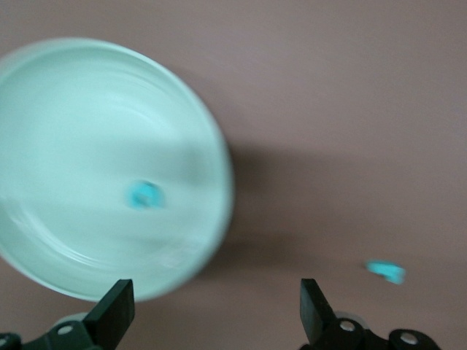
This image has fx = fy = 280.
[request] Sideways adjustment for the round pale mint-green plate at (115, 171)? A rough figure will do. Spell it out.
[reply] Nine centimetres to the left
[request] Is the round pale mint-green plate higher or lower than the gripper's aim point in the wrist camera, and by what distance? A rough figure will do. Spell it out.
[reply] Six centimetres up
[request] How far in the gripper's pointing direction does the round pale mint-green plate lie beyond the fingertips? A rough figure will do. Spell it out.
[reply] Seven centimetres
